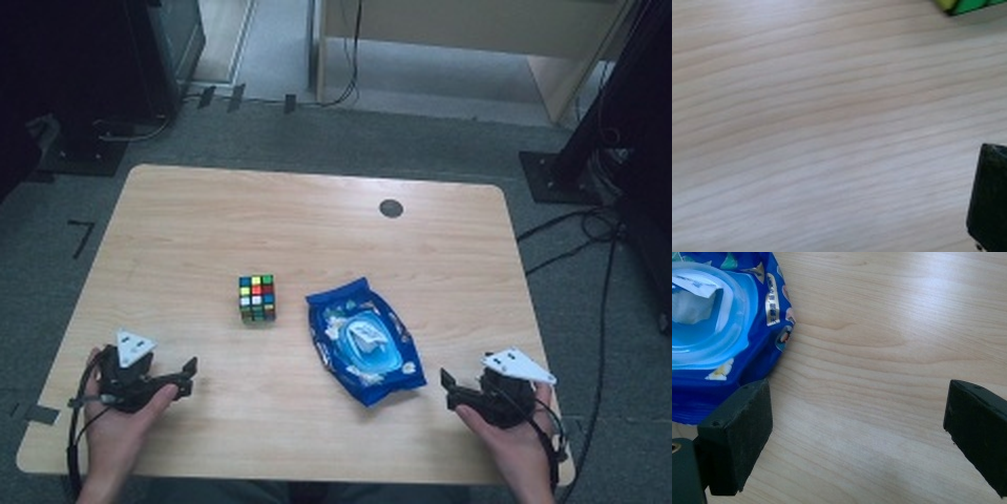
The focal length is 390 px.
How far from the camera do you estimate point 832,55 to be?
0.555ft

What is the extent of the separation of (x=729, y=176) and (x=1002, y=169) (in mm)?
84

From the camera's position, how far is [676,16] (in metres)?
0.17

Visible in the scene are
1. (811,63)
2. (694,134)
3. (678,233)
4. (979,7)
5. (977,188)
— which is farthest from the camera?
(979,7)

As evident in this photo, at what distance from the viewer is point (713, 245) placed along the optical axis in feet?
0.38

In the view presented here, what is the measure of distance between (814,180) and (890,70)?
6.2 centimetres

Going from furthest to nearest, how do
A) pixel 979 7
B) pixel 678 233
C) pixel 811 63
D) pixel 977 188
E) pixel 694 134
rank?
pixel 979 7 > pixel 811 63 > pixel 694 134 > pixel 678 233 > pixel 977 188

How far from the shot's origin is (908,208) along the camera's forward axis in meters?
0.14

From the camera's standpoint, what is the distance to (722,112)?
144 mm

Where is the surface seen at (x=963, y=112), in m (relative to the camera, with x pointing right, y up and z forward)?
(0.048, 0.005, 0.164)

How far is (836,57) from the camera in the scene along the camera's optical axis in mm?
169

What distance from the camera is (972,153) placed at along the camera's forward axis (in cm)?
15.4

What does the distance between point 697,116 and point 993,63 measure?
0.417 ft

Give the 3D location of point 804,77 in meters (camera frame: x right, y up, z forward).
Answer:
(-0.015, 0.020, 0.160)

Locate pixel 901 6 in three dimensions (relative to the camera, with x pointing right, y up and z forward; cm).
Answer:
(2.7, 5.5, 19.3)

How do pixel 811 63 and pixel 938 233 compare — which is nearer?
pixel 938 233

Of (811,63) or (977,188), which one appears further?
(811,63)

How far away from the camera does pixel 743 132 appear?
14.1 centimetres

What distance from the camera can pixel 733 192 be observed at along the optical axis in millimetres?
127

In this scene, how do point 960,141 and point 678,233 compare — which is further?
point 960,141

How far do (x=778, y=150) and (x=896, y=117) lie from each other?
0.05 m

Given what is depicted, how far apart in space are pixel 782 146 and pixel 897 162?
0.04m

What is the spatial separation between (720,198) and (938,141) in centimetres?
8.4
